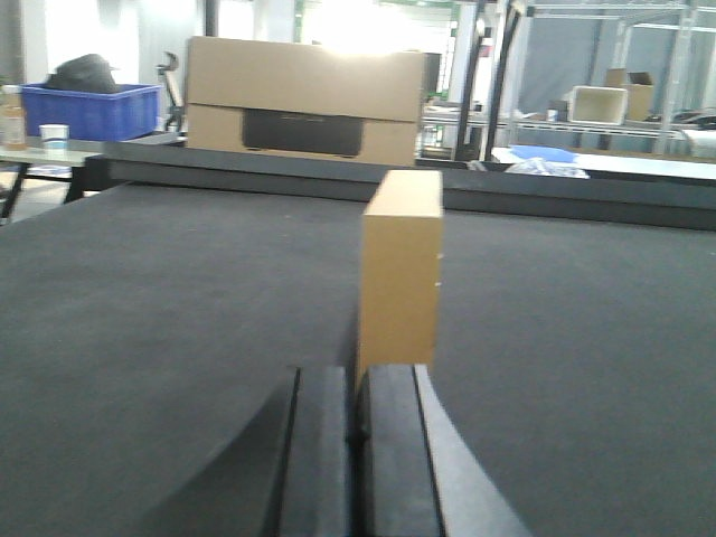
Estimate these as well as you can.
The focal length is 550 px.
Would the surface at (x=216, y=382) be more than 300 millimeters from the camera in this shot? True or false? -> True
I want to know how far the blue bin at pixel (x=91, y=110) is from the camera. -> Depth: 1792 millimeters.
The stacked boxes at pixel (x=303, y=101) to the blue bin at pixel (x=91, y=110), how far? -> Around 1040 millimeters.
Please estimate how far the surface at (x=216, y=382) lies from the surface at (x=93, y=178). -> About 905 millimeters.
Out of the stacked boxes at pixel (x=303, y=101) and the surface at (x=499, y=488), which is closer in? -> That's the surface at (x=499, y=488).
